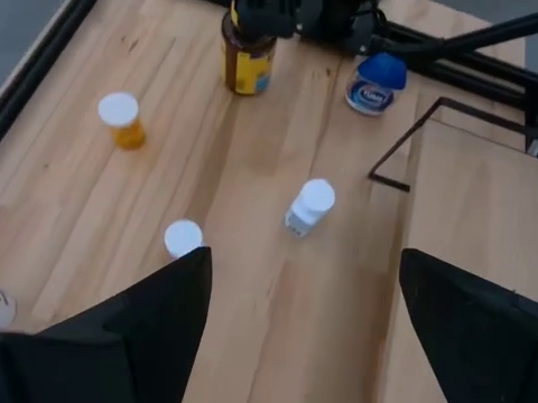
If a detector's box for the blue-capped bottle at (378, 83) landed squarely on the white cap at (118, 110), is the box displaced to the left or right of where it belongs? left
If the image were rotated 180 degrees, which side of the white cap at (118, 110) would the blue-capped bottle at (378, 83) be on, left or right? left
